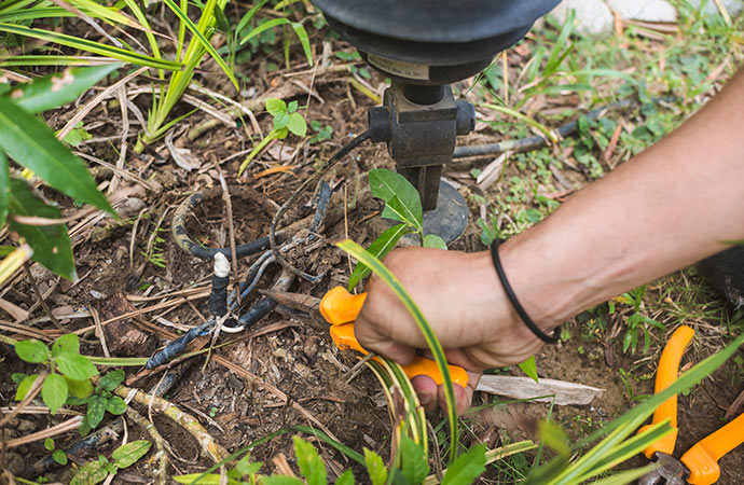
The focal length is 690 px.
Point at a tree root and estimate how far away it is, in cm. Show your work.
Location: (179, 419)
Edge pixels: (119, 386), (229, 455)
Size in pixels = √((229 - 119)² + (455 - 386)²) = 130 px
Actual size ≈ 8.0 cm
Depth = focal length × actual size / size in pixels = 690 × 8.0 / 130 = 42.5 cm
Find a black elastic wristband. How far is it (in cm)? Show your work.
Location: (515, 301)
Edge pixels: (491, 245), (548, 343)
Size in pixels = √((548 - 491)² + (343 - 245)²) = 113 px
Actual size ≈ 6.1 cm
Depth = focal length × actual size / size in pixels = 690 × 6.1 / 113 = 37.2 cm
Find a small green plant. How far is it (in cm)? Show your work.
Location: (395, 211)
Edge pixels: (349, 290), (404, 177)
Size in pixels = √((404 - 349)² + (290 - 177)²) = 126 px
Actual size ≈ 7.8 cm
Depth = focal length × actual size / size in pixels = 690 × 7.8 / 126 = 42.7 cm
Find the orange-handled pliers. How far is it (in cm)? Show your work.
Location: (342, 328)
Edge pixels: (266, 291), (467, 384)
Size in pixels = √((467 - 266)² + (384 - 291)²) = 221 px
Actual size ≈ 13.1 cm
Depth = focal length × actual size / size in pixels = 690 × 13.1 / 221 = 40.9 cm
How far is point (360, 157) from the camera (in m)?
0.569
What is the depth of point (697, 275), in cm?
54.9
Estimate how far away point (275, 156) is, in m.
0.573
